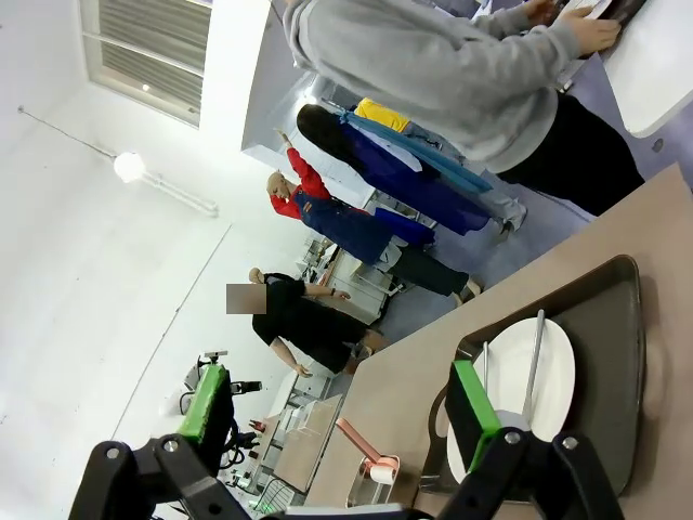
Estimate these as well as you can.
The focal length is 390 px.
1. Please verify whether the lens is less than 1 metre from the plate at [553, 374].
Yes.
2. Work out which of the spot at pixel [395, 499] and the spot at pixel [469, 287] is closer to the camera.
The spot at pixel [395, 499].
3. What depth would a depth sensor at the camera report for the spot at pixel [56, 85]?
3.4 metres.
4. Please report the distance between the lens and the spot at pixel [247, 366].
4.9 metres.
